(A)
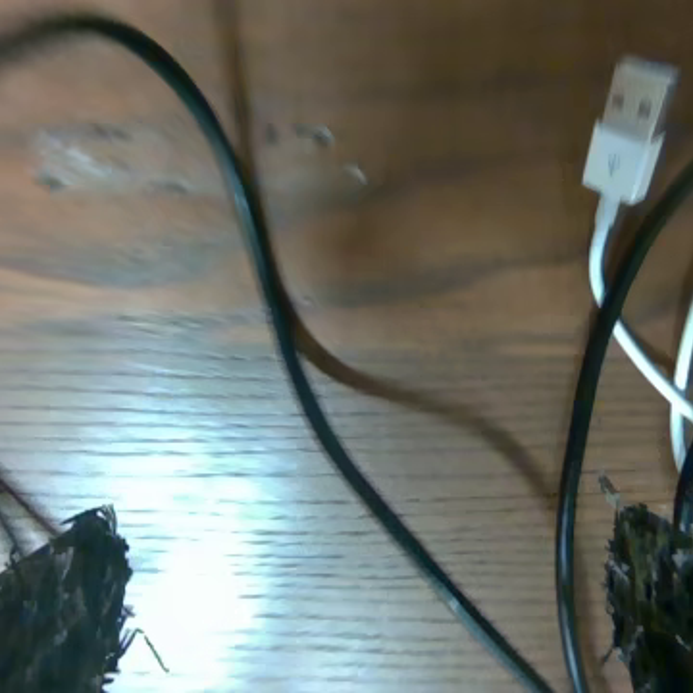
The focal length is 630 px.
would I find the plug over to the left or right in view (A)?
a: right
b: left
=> a
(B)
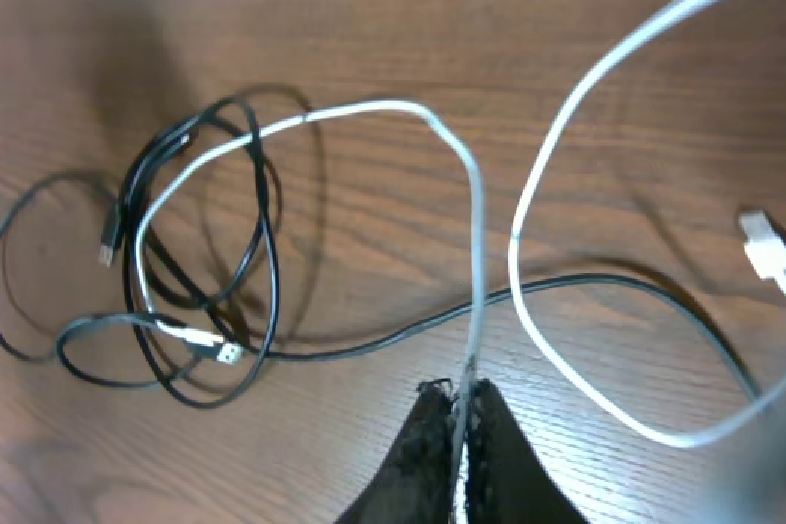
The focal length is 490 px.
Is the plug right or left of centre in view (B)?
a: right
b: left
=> a
